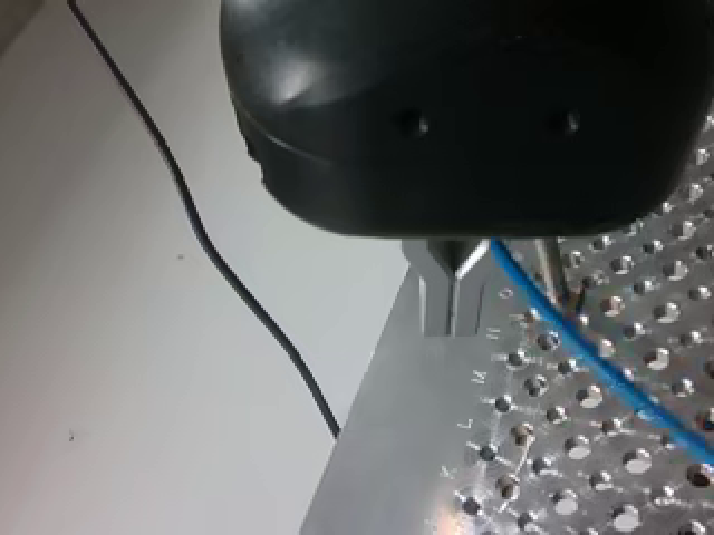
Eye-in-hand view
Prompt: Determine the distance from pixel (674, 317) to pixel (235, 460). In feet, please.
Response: 2.9 feet

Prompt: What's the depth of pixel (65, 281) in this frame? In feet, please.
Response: 4.7 feet

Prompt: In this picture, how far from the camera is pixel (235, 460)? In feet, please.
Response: 3.4 feet

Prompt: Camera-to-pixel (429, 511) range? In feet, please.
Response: 0.8 feet

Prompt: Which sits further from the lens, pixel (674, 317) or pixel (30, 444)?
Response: pixel (30, 444)

